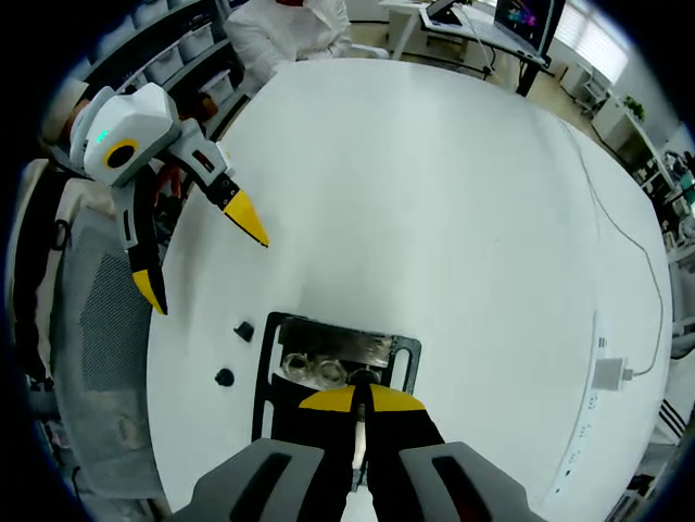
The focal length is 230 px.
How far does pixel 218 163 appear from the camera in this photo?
13.3cm

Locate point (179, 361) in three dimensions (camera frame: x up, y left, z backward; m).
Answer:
(-0.095, 0.200, -0.189)

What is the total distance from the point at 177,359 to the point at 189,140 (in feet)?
0.731

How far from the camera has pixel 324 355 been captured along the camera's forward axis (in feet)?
0.478

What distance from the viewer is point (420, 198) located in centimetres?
22.0

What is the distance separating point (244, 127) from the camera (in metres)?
0.265

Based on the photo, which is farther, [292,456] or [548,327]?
[548,327]

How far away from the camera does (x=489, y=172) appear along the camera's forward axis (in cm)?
22.7

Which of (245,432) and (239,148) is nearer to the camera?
(245,432)

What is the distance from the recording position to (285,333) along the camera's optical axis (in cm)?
15.1

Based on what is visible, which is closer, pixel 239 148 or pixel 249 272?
pixel 249 272

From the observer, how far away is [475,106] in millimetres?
262

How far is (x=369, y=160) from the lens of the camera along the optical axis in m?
0.234

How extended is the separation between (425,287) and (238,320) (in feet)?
0.581

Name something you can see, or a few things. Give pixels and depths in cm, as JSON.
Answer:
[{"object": "vials", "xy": [320, 371], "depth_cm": 13.9}]

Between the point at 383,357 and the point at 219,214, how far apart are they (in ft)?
0.763

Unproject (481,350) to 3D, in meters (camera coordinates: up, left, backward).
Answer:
(-0.068, -0.113, -0.182)

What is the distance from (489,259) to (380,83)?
0.323m
